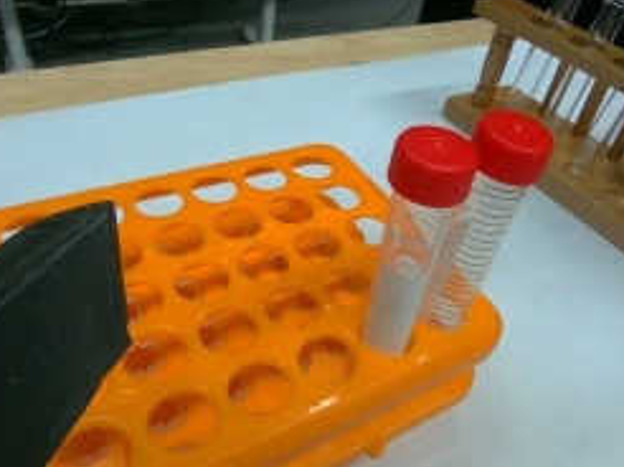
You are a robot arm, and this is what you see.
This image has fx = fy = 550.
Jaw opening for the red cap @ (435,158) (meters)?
0.020 m
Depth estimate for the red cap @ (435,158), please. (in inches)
5.1 in
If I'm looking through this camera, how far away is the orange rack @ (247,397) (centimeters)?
16.2 cm
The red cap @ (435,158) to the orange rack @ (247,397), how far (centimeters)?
9.0 cm
